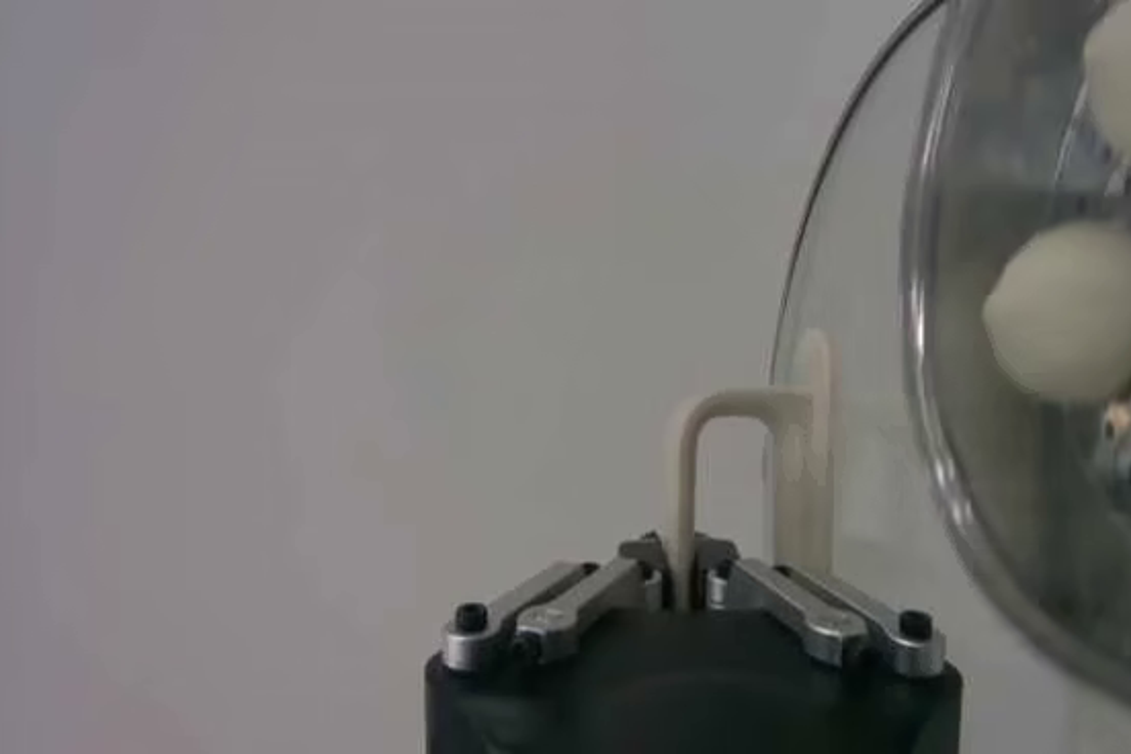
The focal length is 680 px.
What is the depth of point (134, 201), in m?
0.51
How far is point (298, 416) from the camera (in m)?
0.51
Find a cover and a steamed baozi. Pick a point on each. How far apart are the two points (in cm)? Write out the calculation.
Cover: at (871, 310), depth: about 51.2 cm
Steamed baozi: at (1070, 310), depth: about 28.2 cm
Offset across the image: about 2.5 cm
Depth offset = 51.2 - 28.2 = 23.0 cm
Total distance = sqrt(offset across the image^2 + depth offset^2) = sqrt(2.5^2 + 23.0^2) = 23.1 cm
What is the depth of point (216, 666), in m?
0.51
